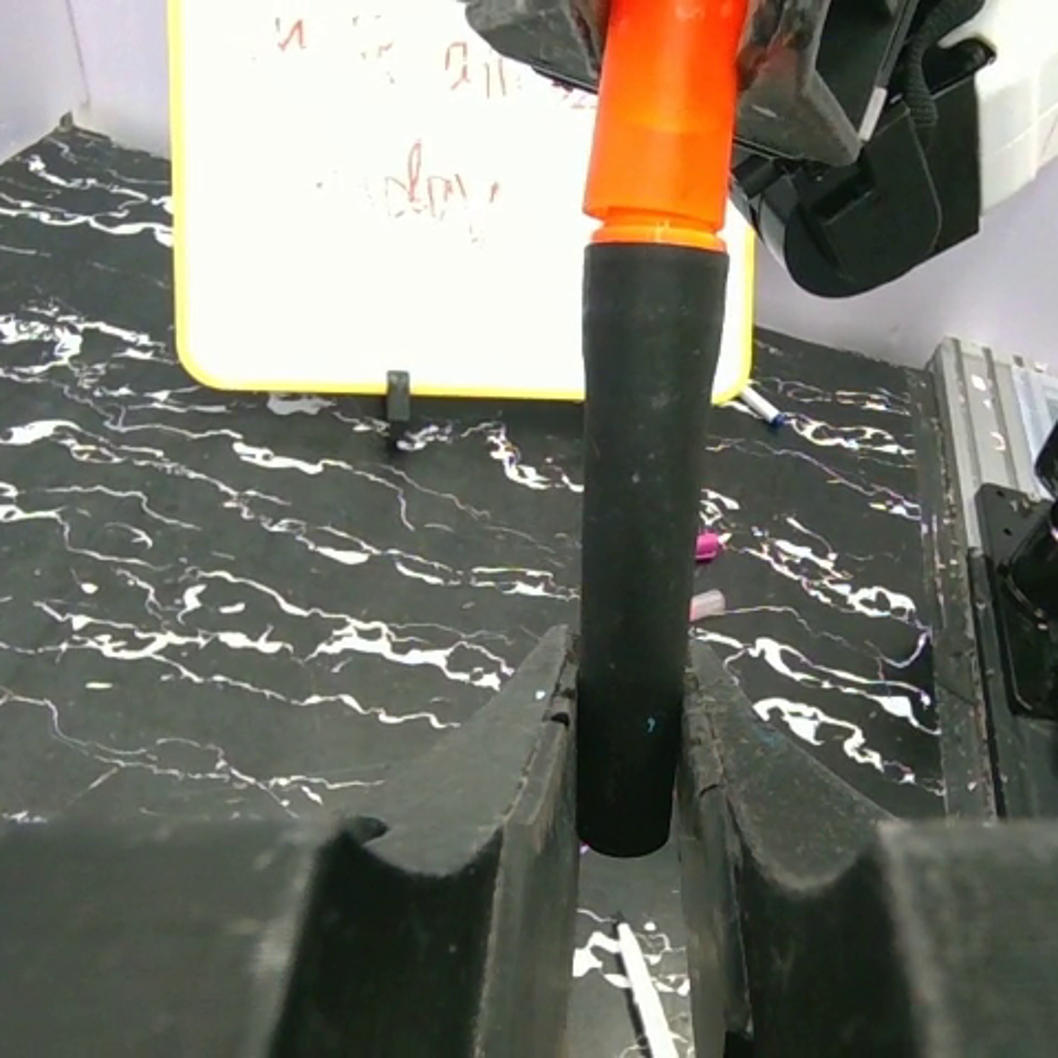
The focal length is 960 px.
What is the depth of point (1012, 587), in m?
0.600
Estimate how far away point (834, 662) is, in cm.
54.0
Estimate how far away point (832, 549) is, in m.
0.606
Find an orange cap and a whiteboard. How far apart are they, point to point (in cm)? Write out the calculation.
Orange cap: pixel (671, 49), depth ≈ 9.8 cm
Whiteboard: pixel (384, 230), depth ≈ 56.4 cm
Difference in the image plane ≈ 20.5 cm
Depth difference = 56.4 - 9.8 = 46.6 cm
Straight-line distance = √(difference in the image plane² + depth difference²) = √(20.5² + 46.6²) = 50.9 cm
